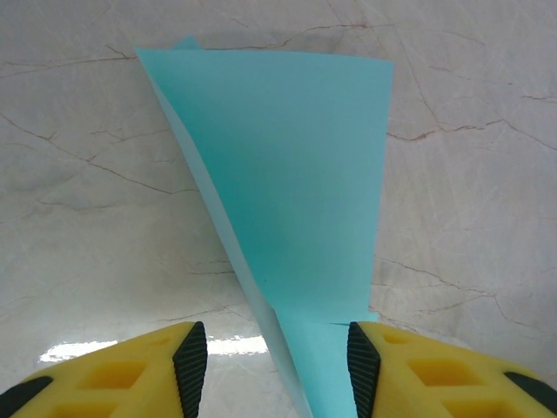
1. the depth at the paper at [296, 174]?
Roughly 0.137 m from the viewpoint.
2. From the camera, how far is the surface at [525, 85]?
The camera is 0.165 m from the surface at [525, 85].
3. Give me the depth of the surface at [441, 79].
I'd estimate 0.154 m.
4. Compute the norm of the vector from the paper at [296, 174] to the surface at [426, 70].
It comes to 0.078 m.
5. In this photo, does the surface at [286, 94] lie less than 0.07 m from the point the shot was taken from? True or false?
false
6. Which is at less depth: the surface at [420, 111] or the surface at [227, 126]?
The surface at [227, 126] is closer to the camera.
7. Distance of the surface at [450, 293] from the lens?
It's about 0.164 m away.
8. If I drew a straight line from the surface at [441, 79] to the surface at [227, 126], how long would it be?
About 0.100 m apart.
